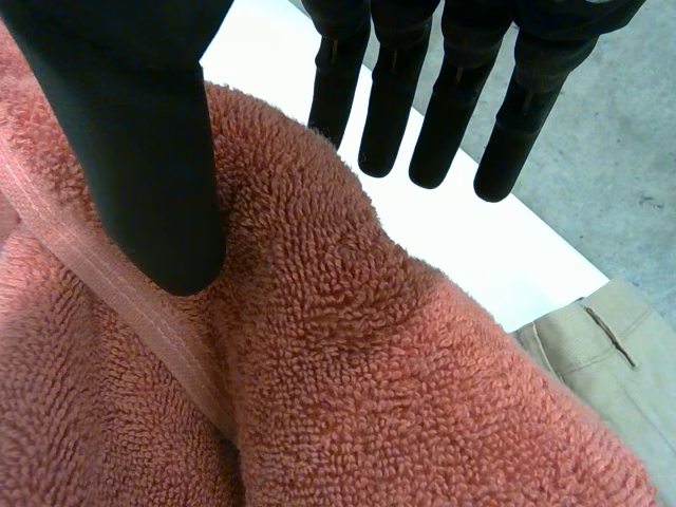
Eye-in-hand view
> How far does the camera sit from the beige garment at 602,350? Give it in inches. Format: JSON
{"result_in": 10.4}
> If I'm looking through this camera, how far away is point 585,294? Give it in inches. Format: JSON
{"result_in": 19.4}
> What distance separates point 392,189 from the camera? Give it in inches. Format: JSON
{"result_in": 16.5}
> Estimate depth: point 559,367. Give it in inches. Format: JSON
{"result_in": 10.2}
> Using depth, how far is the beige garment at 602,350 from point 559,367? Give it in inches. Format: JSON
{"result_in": 1.3}
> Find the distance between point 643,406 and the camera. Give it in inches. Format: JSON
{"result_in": 9.8}
